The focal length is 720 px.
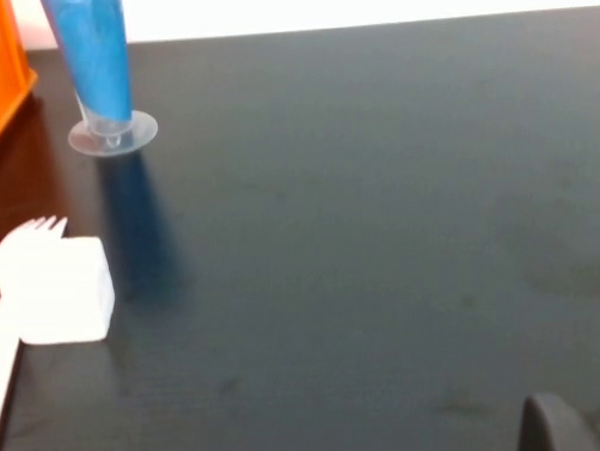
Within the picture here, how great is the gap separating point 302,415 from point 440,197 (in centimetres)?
15.6

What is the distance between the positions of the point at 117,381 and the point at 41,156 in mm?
189

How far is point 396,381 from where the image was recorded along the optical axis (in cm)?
26.7

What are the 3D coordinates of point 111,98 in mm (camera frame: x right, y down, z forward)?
(-105, -70, 409)

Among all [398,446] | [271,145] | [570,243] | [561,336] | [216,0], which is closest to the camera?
[398,446]

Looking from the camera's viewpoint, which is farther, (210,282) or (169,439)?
(210,282)

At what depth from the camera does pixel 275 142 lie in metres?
0.42

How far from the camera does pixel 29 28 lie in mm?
540

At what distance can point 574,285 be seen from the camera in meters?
0.31

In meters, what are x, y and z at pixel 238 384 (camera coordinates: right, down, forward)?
(-0.023, 0.059, 0.268)

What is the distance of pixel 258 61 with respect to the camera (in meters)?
0.52

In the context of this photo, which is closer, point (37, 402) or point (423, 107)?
point (37, 402)

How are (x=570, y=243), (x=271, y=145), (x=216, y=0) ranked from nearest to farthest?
(x=570, y=243) → (x=271, y=145) → (x=216, y=0)

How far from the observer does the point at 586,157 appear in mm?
397

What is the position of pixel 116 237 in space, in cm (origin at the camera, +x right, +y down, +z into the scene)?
(-8.8, 0.6, 34.8)

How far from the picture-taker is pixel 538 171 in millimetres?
386

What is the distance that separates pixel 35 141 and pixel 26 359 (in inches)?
7.23

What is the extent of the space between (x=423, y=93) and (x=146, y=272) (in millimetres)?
231

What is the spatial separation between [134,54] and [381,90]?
18.7 cm

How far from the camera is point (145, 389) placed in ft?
0.88

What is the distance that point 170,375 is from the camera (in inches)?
10.75

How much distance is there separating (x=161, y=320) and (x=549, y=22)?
40.9cm
